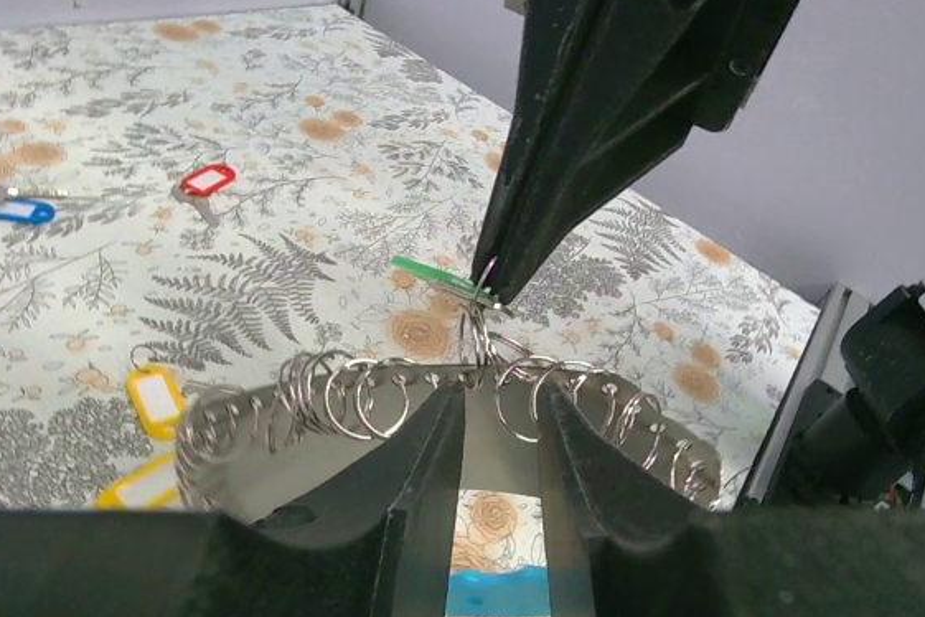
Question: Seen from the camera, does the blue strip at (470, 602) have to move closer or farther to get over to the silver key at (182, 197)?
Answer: Farther

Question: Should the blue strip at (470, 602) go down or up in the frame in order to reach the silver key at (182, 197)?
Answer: Up

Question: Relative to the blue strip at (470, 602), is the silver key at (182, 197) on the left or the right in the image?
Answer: Left

